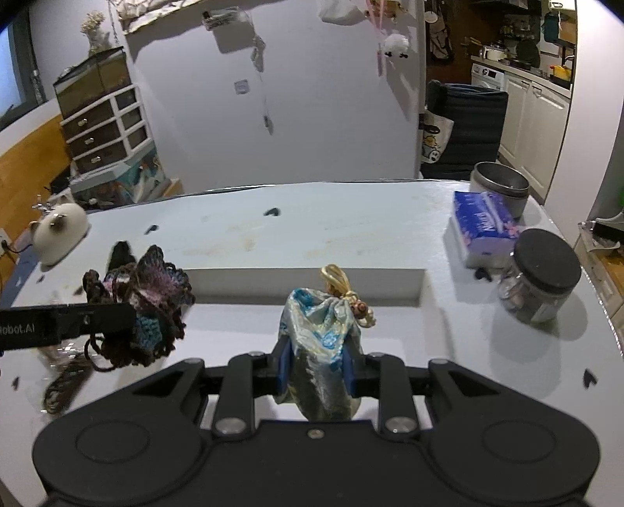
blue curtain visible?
no
Estimate the distance between the camera and the point at <332, 149>.
about 109.6 cm
What's the length of the vector from the point at <96, 109> to the tabletop at <351, 230>? It may not be in the frame, in which case answer 'n/a'.
about 109.8 cm
